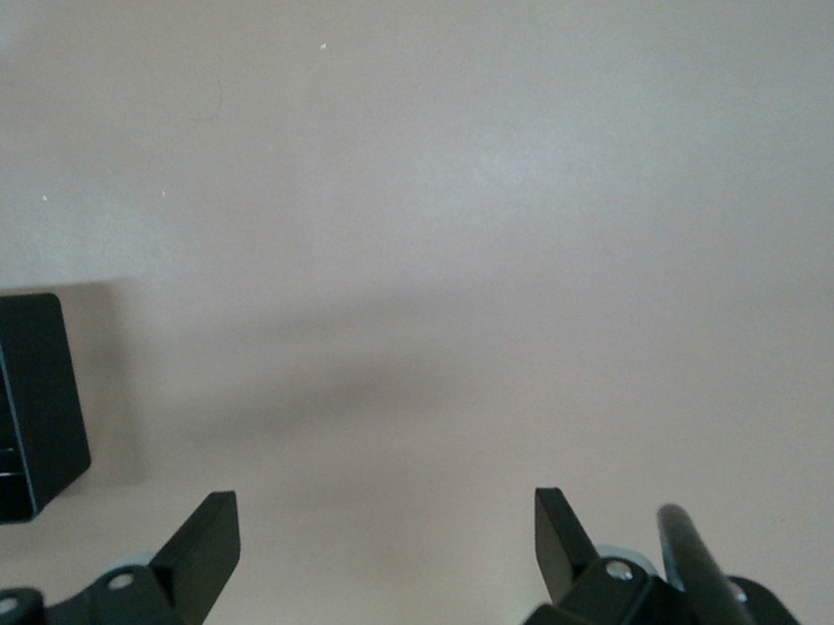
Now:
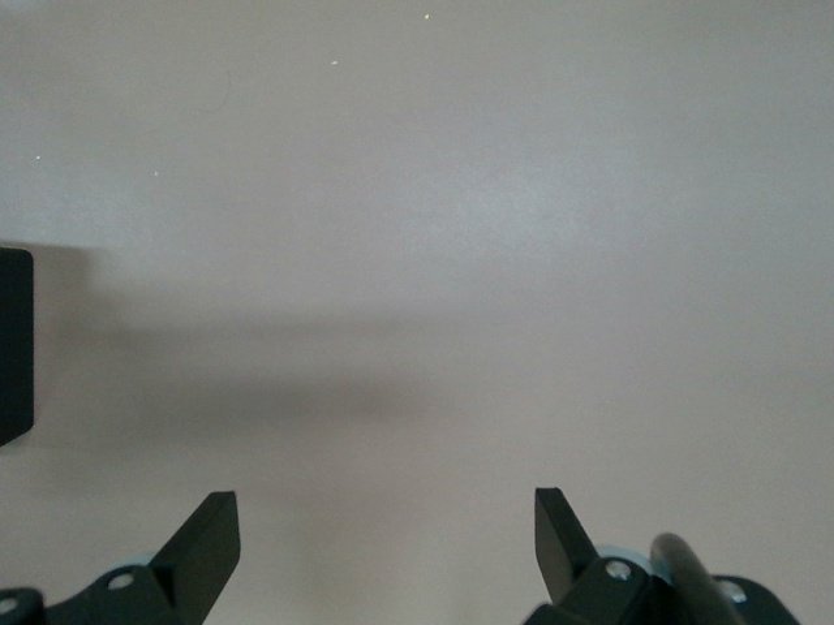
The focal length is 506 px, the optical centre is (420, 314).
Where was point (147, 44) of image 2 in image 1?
[131, 63]
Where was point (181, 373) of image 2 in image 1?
[224, 389]
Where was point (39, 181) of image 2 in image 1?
[50, 222]
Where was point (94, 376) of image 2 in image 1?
[140, 407]
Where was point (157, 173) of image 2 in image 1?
[164, 193]
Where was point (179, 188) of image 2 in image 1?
[189, 204]
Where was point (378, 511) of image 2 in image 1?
[443, 494]
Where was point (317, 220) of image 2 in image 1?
[333, 213]
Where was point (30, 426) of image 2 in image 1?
[87, 466]
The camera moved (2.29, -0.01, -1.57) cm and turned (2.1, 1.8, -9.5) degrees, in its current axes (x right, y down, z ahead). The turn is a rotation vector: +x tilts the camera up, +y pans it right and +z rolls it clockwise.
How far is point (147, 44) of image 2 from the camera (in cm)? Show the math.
Same point in image 1: (131, 63)
Lens distortion: small
With the camera's turn undone = (131, 63) rotated by (-2.1, -1.8, 9.5) degrees = (160, 36)
Disparity in x = 160 − 147 = 13 px
Pixels from centre = 160 − 420 = -260 px
Depth = (focal length × move right − pixels from centre × move ahead) ÷ disparity = (506 × 2.29 − (-260) × (-1.57)) ÷ 13 = (1158.74 − 408.2) ÷ 13 = 750.54 ÷ 13 = 57.7 cm
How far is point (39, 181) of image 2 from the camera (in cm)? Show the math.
Same point in image 1: (50, 222)
Lens distortion: small
With the camera's turn undone = (50, 222) rotated by (-2.1, -1.8, 9.5) degrees = (48, 177)
Disparity in x = 48 − 39 = 9 px, too small to triangulate
Depth ≈ 58.5 cm
